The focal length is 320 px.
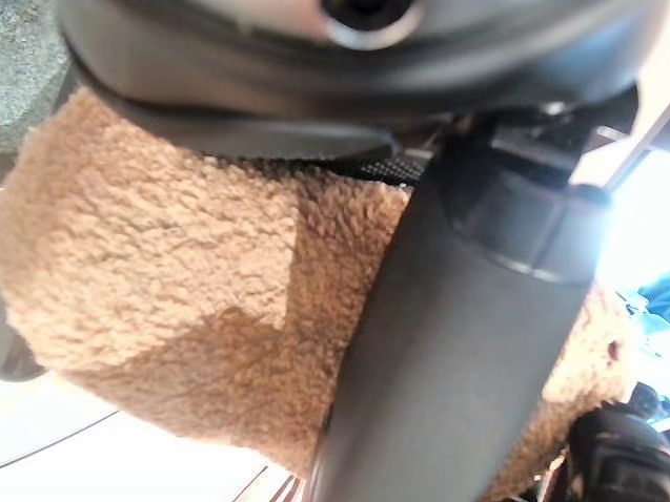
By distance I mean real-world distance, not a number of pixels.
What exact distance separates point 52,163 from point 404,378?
8.9 cm

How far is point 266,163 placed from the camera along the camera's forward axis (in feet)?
0.236

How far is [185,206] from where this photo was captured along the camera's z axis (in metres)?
0.068

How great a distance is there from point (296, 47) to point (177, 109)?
0.96 inches

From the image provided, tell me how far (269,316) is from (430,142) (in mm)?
51

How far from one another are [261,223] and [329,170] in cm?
1.9

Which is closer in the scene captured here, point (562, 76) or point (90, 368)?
point (562, 76)

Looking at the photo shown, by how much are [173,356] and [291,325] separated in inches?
1.06

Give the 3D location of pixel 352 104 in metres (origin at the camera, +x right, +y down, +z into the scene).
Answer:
(0.003, -0.021, 0.047)

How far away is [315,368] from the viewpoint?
0.078 meters

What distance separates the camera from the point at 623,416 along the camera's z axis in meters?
0.077

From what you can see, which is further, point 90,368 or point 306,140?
point 90,368

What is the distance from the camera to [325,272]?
0.248 ft

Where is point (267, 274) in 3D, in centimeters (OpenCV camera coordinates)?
(-1.5, 0.5, 7.4)

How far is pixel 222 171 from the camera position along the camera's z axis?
0.070 metres

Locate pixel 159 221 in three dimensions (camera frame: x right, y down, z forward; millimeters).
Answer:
(-36, -6, 69)

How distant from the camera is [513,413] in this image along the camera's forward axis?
0.058 meters

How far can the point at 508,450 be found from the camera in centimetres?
6.2

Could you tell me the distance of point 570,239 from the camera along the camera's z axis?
49 mm

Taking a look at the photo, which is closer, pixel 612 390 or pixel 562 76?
pixel 562 76

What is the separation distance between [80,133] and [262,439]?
82mm
